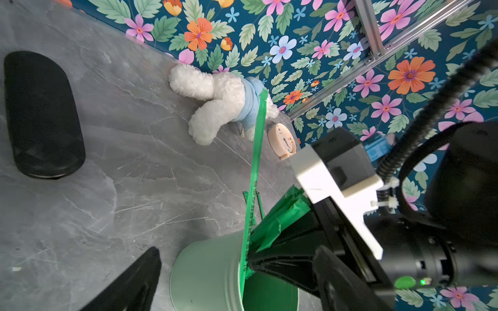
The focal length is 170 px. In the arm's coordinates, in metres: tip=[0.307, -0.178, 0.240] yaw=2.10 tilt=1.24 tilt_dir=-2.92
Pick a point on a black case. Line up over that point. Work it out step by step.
Black case: at (45, 136)
Where the gripper would land: (127, 279)
Offset right in the image ≈ -0.143 m
Offset up in the image ≈ 0.124 m
Image right, in the arm's axes = (cos(yaw), sin(yaw)) = (cos(2.10), sin(2.10)) = (-0.505, 0.863)
Image up, in the arm's axes = (-sin(yaw), cos(yaw)) = (-0.863, -0.505)
Move = offset right × image right + offset up × image up = -0.143 × (-0.505, 0.863) + 0.124 × (-0.863, -0.505) = (-0.035, -0.186) m
Goal = tip + move = (0.307, -0.178) + (-0.035, -0.186) = (0.272, -0.364) m
Distance to move = √((-0.035)² + (-0.186)²) = 0.189 m
Already lined up (within 0.02 m)? 0.189 ≥ 0.02, so no
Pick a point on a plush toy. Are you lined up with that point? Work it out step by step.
Plush toy: at (230, 92)
Where the gripper would land: (127, 279)
Offset right in the image ≈ 0.071 m
Offset up in the image ≈ 0.342 m
Image right, in the arm's axes = (cos(yaw), sin(yaw)) = (cos(2.10), sin(2.10)) = (-0.505, 0.863)
Image up, in the arm's axes = (-sin(yaw), cos(yaw)) = (-0.863, -0.505)
Move = offset right × image right + offset up × image up = 0.071 × (-0.505, 0.863) + 0.342 × (-0.863, -0.505) = (-0.331, -0.111) m
Goal = tip + move = (0.307, -0.178) + (-0.331, -0.111) = (-0.024, -0.289) m
Distance to move = √((-0.331)² + (-0.111)²) = 0.349 m
Lined up (within 0.02 m)? 0.349 ≥ 0.02, so no
